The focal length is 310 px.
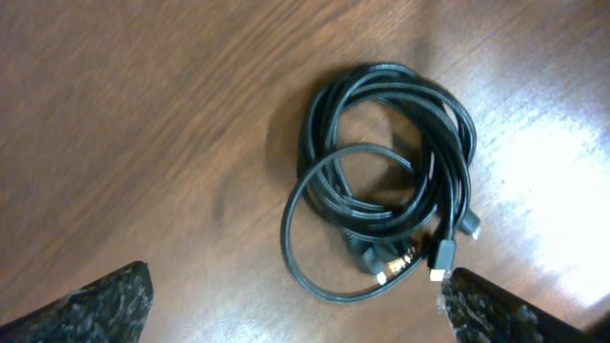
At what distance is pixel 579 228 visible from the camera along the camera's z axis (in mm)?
236

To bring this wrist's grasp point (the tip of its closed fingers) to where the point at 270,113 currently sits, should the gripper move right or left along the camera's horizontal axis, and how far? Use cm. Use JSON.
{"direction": "left", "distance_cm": 2.3}

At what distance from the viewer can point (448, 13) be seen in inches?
7.97

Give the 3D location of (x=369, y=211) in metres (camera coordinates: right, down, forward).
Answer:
(0.043, 0.026, 0.211)

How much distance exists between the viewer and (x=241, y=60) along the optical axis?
8.03 inches

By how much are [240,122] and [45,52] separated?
0.436 feet

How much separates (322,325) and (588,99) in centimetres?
25.6

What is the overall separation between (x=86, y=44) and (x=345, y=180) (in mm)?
192

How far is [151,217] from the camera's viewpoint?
0.730ft

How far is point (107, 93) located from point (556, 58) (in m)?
0.306

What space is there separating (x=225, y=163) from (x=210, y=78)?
0.058 meters

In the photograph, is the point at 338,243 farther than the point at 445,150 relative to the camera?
Yes

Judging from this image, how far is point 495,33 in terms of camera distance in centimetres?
20.6

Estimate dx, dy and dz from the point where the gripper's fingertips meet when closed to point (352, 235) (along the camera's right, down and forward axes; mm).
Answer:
(33, 10, 116)

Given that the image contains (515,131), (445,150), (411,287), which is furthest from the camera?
(411,287)

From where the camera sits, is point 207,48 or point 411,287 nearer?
point 207,48

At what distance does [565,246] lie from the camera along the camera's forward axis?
238 millimetres

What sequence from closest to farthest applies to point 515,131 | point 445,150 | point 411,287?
point 445,150 < point 515,131 < point 411,287

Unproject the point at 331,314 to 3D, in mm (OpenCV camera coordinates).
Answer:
(20, 113, 243)

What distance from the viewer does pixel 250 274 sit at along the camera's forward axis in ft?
0.767

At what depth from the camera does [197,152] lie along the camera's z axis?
0.215 metres

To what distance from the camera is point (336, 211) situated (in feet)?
0.679

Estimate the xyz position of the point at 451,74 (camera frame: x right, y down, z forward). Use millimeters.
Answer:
(99, -66, 210)

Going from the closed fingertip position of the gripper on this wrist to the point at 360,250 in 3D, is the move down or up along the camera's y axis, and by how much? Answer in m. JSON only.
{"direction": "down", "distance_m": 0.022}

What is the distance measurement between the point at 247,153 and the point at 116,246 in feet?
0.393

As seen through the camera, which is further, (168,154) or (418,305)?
(418,305)

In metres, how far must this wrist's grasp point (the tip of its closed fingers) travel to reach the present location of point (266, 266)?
0.146
